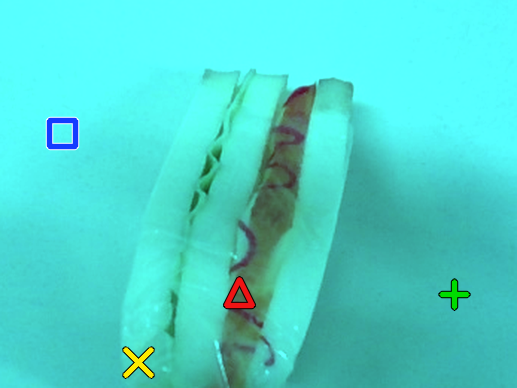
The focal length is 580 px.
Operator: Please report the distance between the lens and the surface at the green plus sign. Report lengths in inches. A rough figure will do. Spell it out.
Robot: nine inches
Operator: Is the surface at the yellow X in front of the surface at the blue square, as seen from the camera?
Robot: yep
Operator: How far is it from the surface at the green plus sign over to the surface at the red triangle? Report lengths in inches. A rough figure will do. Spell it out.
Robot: five inches
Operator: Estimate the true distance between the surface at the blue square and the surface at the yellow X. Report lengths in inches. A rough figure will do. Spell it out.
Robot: five inches
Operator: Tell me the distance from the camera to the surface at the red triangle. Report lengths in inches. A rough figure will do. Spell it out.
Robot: five inches
